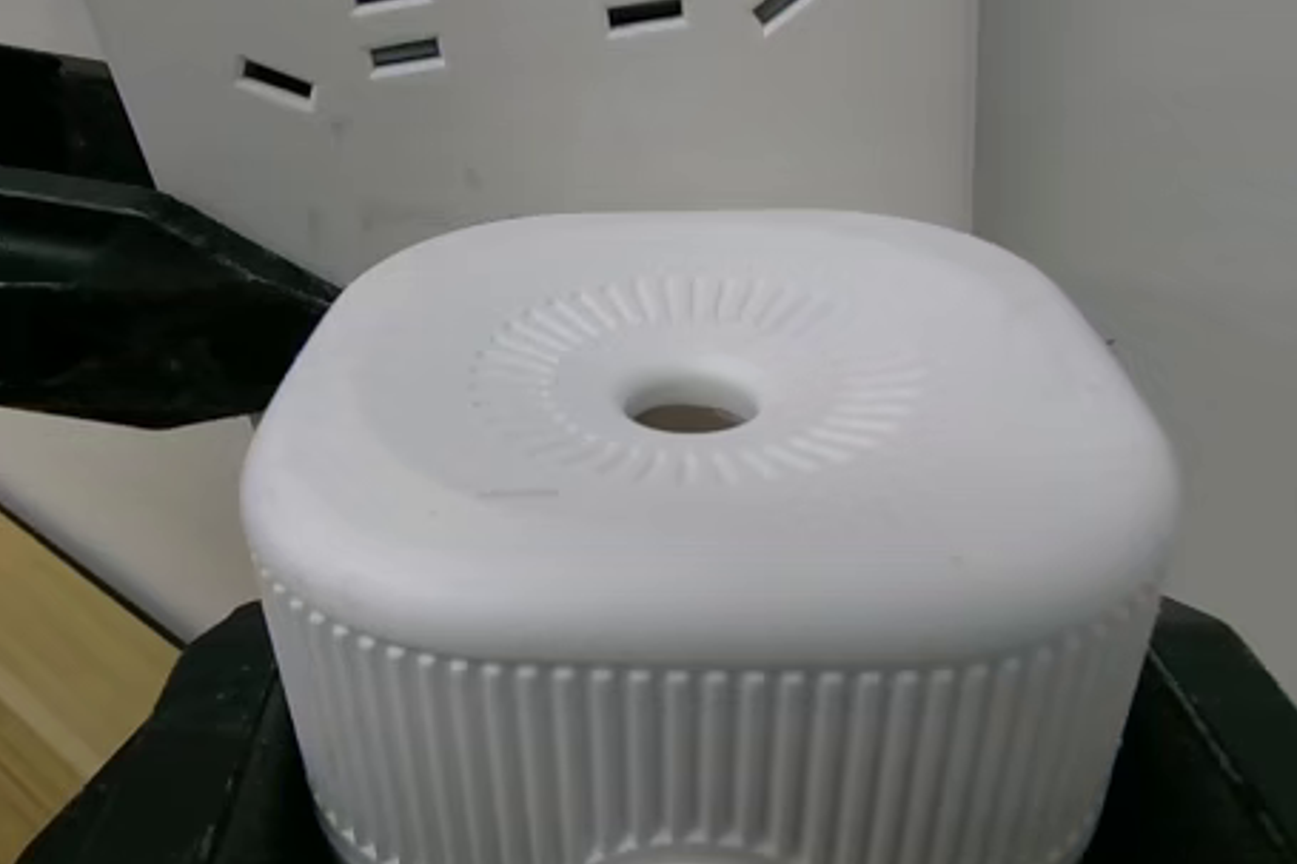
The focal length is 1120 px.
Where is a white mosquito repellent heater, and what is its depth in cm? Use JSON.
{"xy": [711, 551], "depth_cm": 5.8}
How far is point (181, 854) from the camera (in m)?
0.062
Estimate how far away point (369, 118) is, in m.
0.107
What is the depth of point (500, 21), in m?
0.100
